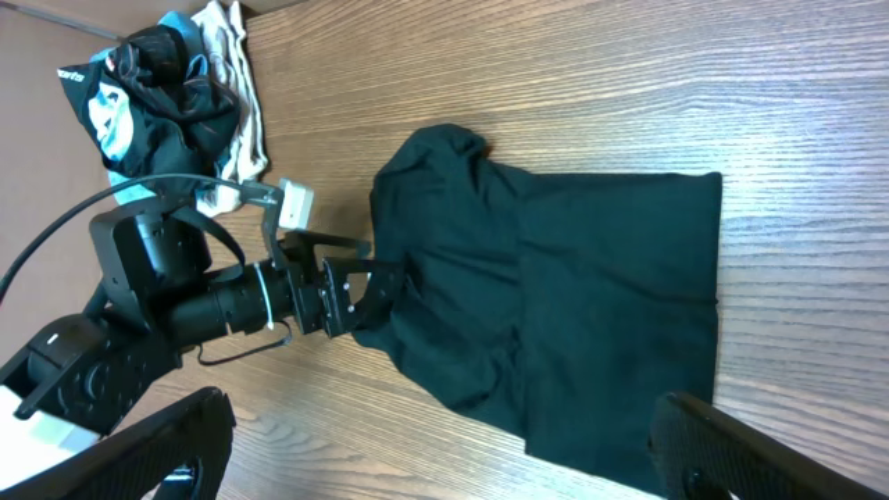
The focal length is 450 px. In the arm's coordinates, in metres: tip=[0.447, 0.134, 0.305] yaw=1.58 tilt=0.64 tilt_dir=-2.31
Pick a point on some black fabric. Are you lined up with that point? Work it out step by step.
Black fabric: at (550, 327)
Going straight down, the gripper lands at: (625, 290)
Gap right in the picture ≈ -0.060 m
Gap up in the picture ≈ -0.034 m
Picture right, in the arm's axes = (cos(yaw), sin(yaw)) = (cos(1.58), sin(1.58)) = (-0.009, 1.000)
Picture up, in the arm's axes = (-sin(yaw), cos(yaw)) = (-1.000, -0.009)
Move = gap right × picture right + gap up × picture up = -0.060 × (-0.009, 1.000) + (-0.034) × (-1.000, -0.009) = (0.035, -0.060) m
Target = tip + move = (0.447, 0.134) + (0.035, -0.060) = (0.482, 0.074) m
Length of the move = √(0.035² + (-0.060)²) = 0.069 m
Lined up (within 0.02 m)? 0.069 ≥ 0.02, so no
